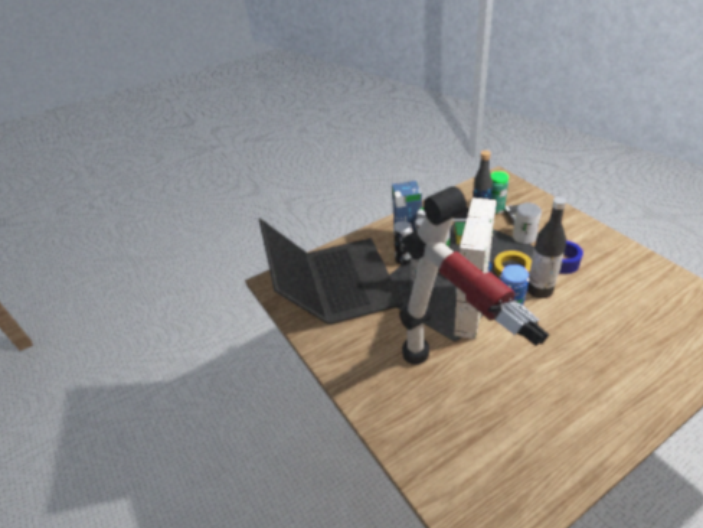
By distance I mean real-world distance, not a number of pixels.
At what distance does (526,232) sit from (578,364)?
473 millimetres

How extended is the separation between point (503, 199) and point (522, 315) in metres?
0.904

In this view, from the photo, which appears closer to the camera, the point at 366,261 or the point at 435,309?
the point at 435,309

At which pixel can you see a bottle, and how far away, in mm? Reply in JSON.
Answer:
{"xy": [548, 253], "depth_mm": 1255}

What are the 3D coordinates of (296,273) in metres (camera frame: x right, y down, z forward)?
(-0.153, 0.027, 1.402)

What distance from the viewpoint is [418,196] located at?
145.6 centimetres

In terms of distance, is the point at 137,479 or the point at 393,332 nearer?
the point at 393,332

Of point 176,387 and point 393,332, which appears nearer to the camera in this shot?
point 393,332

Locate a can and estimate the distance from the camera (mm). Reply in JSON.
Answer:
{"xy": [526, 222], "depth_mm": 1485}

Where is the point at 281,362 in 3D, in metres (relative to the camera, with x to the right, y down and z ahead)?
(-0.313, 0.446, 2.257)

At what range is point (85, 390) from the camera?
2.256 metres

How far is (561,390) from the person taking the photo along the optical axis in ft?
3.709

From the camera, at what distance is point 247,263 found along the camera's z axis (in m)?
2.822

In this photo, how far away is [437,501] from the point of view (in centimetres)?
96.9

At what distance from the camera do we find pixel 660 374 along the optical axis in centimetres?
113.3

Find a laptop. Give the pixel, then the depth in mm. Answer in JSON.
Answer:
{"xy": [330, 277], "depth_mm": 1490}

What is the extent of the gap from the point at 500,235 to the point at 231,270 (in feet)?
5.448

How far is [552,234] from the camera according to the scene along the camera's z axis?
123.0 centimetres

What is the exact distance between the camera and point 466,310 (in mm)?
1216

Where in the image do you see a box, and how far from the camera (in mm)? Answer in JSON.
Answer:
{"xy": [474, 254], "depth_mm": 1096}

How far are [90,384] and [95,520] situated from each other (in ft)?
2.155
